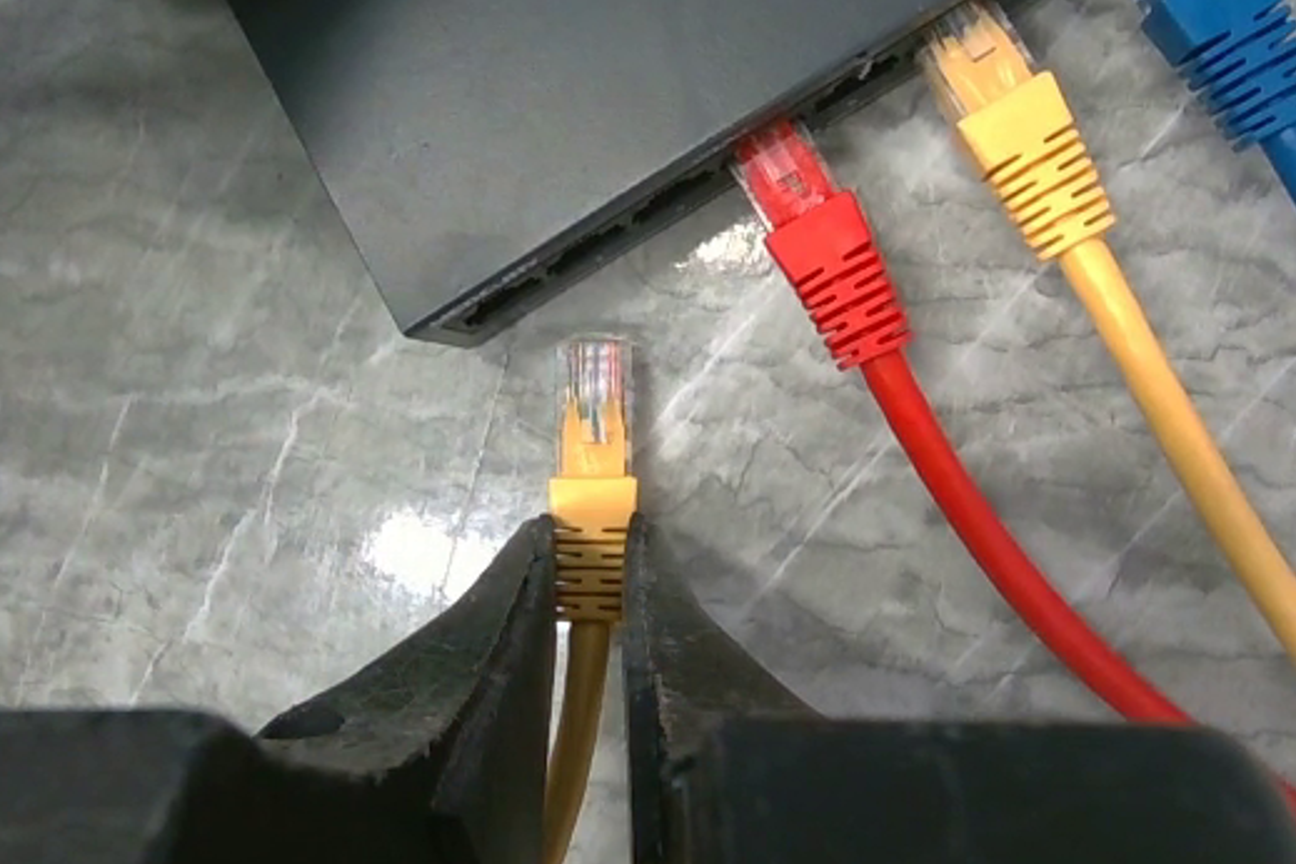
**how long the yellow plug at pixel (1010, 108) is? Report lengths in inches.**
1.3

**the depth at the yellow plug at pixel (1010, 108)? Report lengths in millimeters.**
127

